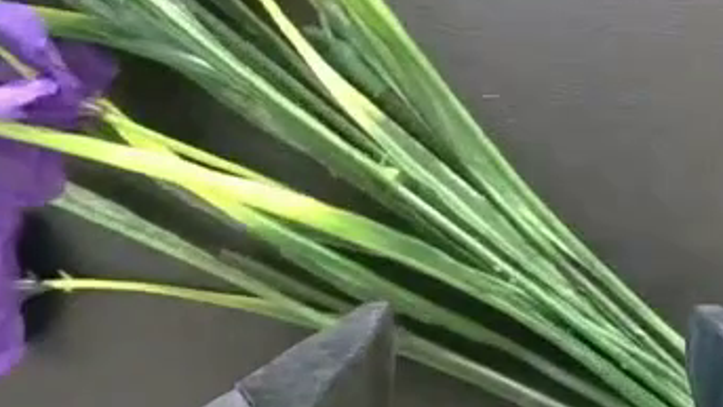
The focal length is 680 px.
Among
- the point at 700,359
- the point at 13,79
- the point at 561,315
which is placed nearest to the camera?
the point at 700,359

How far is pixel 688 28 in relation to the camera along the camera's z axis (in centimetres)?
11.4

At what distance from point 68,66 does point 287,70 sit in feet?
0.127

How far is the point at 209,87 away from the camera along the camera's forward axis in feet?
0.444

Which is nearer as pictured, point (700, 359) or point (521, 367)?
point (700, 359)

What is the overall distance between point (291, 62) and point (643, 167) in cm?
6.7

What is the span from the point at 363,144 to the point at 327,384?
59 mm

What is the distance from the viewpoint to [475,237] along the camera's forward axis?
0.122 metres

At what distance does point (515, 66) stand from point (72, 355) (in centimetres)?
10.4

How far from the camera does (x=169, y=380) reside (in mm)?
142

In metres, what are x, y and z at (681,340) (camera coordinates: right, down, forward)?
(0.057, 0.024, 0.114)

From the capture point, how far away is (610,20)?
0.388ft

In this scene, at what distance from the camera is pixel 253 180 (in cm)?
13.0

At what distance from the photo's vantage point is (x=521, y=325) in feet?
0.397

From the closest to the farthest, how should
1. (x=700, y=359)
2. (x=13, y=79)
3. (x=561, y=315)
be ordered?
(x=700, y=359), (x=561, y=315), (x=13, y=79)

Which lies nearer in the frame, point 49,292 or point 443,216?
point 443,216

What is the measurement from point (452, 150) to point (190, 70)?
0.167ft

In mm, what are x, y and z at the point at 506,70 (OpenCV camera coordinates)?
(27, -24, 123)

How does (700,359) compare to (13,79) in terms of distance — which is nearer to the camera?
(700,359)

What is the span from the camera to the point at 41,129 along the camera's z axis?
0.133 metres

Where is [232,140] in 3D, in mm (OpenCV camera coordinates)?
(-24, -12, 138)

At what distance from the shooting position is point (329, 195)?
133 millimetres

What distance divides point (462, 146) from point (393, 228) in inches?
0.77
